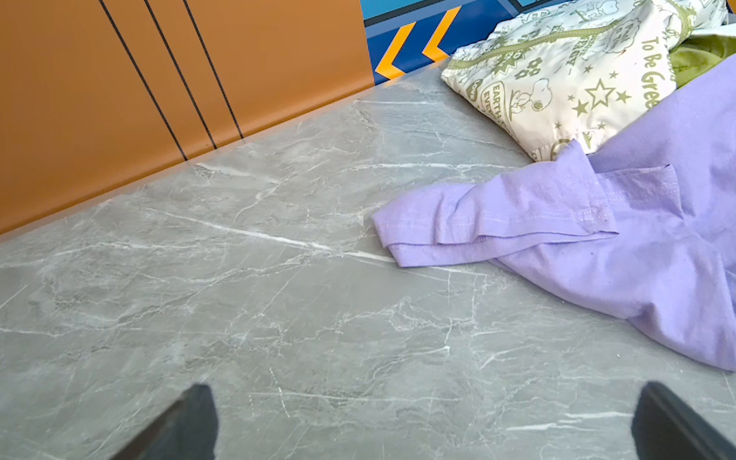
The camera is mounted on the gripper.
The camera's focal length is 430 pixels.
Query: Which is nearer in depth, the point at (682, 133) or the point at (509, 51)?
Result: the point at (682, 133)
Query: Which object has the greater depth, the point at (154, 238) or the point at (711, 35)?
Result: the point at (154, 238)
Query: Camera-to-point at (23, 117) range?
Result: ~49.9 centimeters
Query: how about the point at (643, 251), is it farther than 50 centimeters from the camera
True or false?
Result: false
